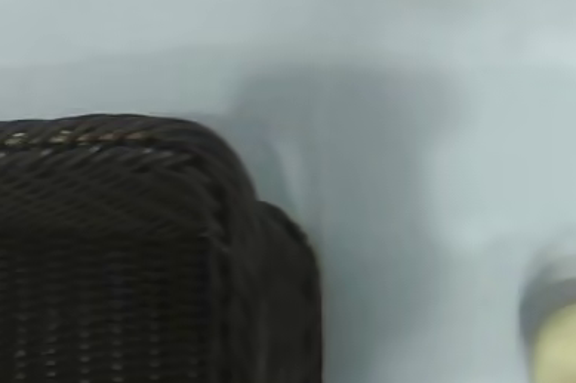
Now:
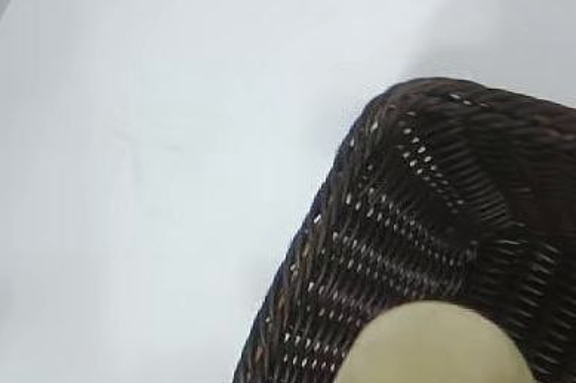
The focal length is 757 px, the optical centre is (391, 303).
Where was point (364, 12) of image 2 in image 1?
out of view
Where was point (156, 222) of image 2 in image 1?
out of view
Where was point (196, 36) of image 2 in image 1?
out of view
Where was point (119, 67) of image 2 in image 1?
out of view
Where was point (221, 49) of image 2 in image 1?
out of view
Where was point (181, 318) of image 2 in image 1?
out of view
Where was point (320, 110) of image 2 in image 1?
out of view
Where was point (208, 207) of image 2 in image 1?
out of view
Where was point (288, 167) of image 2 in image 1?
out of view
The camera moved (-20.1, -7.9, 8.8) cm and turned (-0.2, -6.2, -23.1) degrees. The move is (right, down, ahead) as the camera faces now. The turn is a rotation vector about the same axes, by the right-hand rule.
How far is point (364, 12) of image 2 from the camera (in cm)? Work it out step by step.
Same point in image 1: out of view, so can't triangulate
Estimated depth ≈ 42.2 cm
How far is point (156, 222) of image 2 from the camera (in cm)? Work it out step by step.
Same point in image 1: out of view, so can't triangulate
Estimated depth ≈ 45.3 cm
